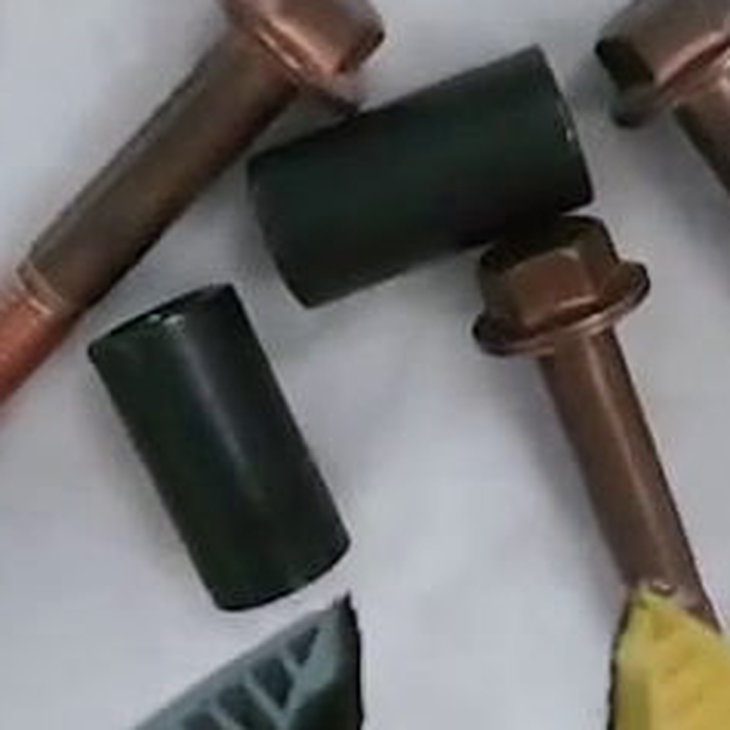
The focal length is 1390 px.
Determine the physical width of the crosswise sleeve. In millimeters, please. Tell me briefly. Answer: Around 18 mm across.
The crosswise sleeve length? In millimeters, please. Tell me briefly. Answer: Roughly 37 mm.
